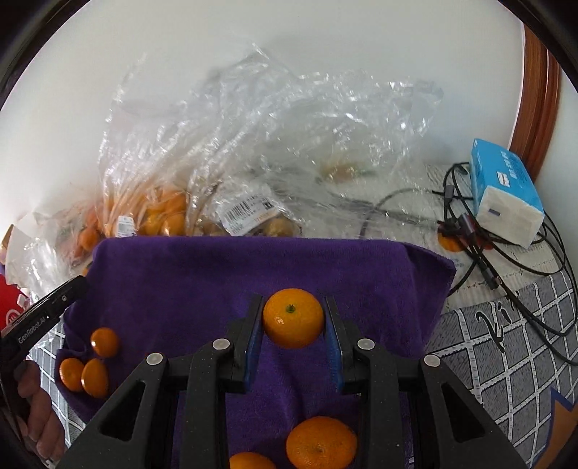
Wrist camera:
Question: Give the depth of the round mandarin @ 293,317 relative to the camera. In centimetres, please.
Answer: Maybe 9.4 centimetres.

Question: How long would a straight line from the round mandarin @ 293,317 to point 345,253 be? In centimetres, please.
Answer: Straight line: 7.5 centimetres.

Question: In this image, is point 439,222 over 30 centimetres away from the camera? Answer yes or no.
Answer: no

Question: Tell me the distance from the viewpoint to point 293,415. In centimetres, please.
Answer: 11.4 centimetres or so.

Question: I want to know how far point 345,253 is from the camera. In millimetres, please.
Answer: Approximately 154 millimetres.

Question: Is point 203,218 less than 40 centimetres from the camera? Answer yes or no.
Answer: yes

